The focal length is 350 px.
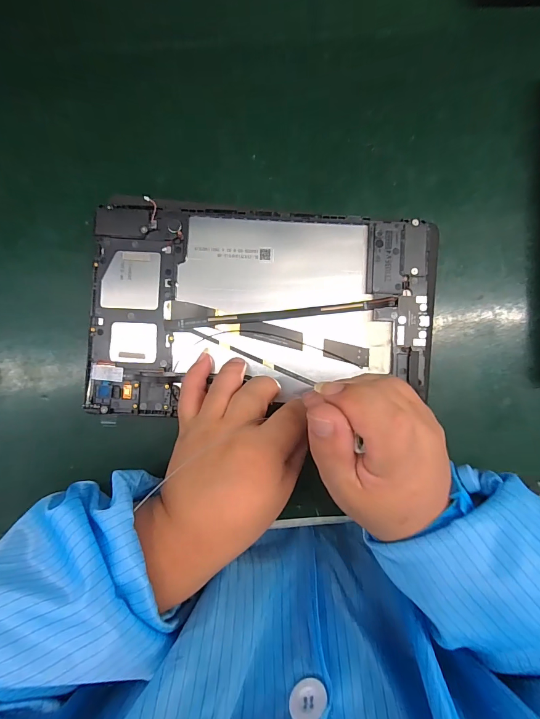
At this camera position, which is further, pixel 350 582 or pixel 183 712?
pixel 350 582

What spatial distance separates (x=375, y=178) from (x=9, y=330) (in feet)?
1.037

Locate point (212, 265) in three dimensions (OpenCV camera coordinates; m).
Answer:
(-0.041, -0.068, 0.257)

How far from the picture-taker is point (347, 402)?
16.3cm

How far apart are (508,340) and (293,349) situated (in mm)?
175

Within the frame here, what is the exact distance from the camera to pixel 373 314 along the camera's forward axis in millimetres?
256

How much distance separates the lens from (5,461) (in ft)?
0.899

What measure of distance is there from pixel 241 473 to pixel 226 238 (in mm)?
163

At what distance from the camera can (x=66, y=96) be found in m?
0.288

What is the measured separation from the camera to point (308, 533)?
30.2cm

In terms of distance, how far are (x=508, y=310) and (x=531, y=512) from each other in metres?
0.165

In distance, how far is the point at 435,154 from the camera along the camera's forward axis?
0.947 ft

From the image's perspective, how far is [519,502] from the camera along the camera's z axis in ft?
0.619

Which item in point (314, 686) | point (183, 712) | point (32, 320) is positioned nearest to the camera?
point (183, 712)

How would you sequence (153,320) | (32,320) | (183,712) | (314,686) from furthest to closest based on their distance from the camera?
(32,320), (153,320), (314,686), (183,712)

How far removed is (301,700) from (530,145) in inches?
15.87

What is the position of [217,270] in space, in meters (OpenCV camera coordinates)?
(-0.038, -0.064, 0.256)

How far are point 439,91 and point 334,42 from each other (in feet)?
0.310

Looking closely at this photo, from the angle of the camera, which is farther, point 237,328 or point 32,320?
point 32,320

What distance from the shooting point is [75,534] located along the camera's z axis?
0.182 m

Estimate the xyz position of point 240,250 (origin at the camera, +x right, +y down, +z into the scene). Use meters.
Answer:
(-0.022, -0.080, 0.257)

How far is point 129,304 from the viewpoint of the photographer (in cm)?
25.4

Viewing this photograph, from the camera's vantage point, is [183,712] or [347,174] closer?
[183,712]
